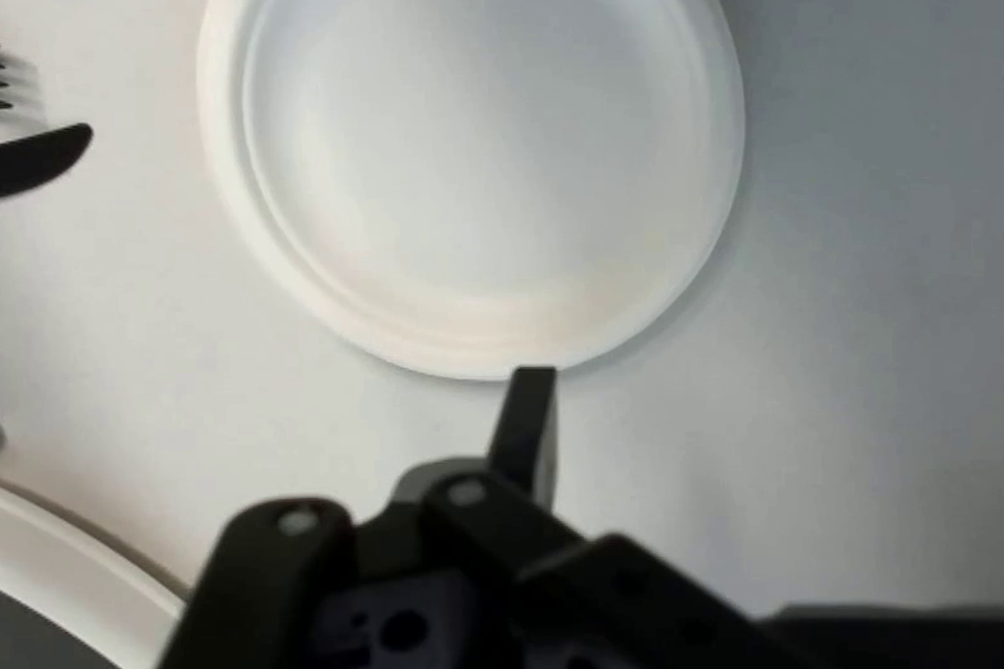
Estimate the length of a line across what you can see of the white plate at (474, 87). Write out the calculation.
Actual size ~ 15.1 cm
Edges: (200, 111), (742, 111)
Size in the image = 742 - 200 = 542 px
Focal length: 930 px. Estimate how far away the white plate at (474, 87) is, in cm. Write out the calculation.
Distance from the camera = focal length * actual size / size in the image = 930 * 15.1 / 542 = 25.9 cm
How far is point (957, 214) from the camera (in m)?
0.28
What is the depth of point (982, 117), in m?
0.27
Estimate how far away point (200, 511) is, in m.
0.32
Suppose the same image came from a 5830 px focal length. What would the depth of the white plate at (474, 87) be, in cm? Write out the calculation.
Distance from the camera = focal length * actual size / size in the image = 5830 * 15.1 / 542 = 162.4 cm
